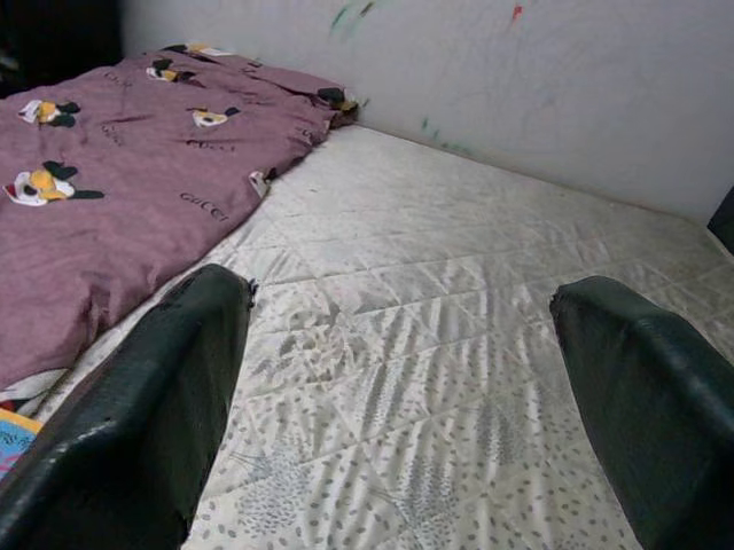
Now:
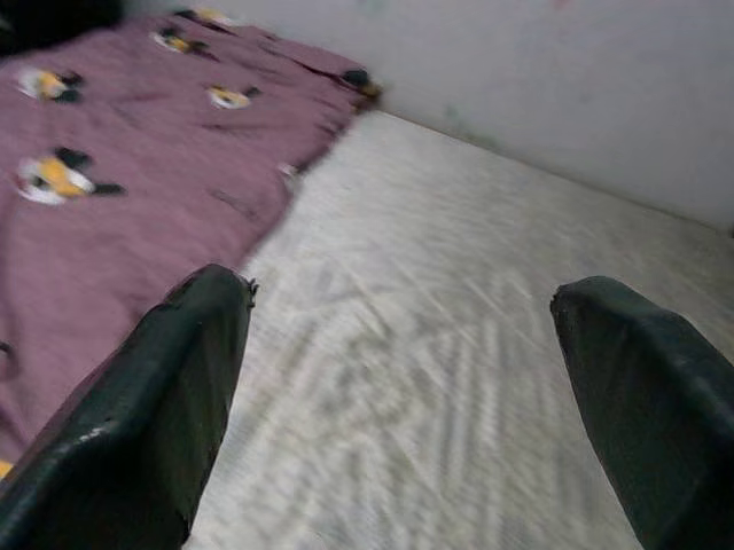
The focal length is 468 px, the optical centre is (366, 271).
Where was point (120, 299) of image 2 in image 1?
[87, 277]
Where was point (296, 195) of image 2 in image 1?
[263, 197]
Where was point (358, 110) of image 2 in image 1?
[332, 124]
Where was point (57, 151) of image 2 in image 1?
[46, 164]
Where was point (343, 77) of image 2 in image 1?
[319, 95]
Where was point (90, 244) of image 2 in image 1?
[65, 237]
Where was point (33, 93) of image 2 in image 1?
[31, 118]
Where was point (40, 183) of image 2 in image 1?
[27, 189]
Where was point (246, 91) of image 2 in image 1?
[226, 111]
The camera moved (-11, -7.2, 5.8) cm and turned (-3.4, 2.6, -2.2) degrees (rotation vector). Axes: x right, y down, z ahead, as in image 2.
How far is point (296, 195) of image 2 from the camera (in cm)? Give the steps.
Same point in image 1: (263, 197)
Lens distortion: small
With the camera's turn undone = (263, 197) rotated by (3.4, -2.6, 2.2) degrees = (243, 163)
Parallax in x = 243 - 296 = -53 px
Pixels from centre = 243 - 366 = -123 px
Depth = (focal length * move right - pixels from centre * move ahead) / parallax = (468 * (-11) - (-123) * 5.8) / (-53) = (-5148 - (-713.4)) / (-53) = -4434.6 / (-53) = 83.7 cm
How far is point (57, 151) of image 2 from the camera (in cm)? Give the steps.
Same point in image 1: (46, 164)
Lens distortion: small
With the camera's turn undone = (46, 164) rotated by (3.4, -2.6, 2.2) degrees = (13, 117)
Parallax in x = 13 - 57 = -44 px
Pixels from centre = 13 - 366 = -353 px
Depth = (focal length * move right - pixels from centre * move ahead) / parallax = (468 * (-11) - (-353) * 5.8) / (-44) = (-5148 - (-2047.4)) / (-44) = -3100.6 / (-44) = 70.5 cm
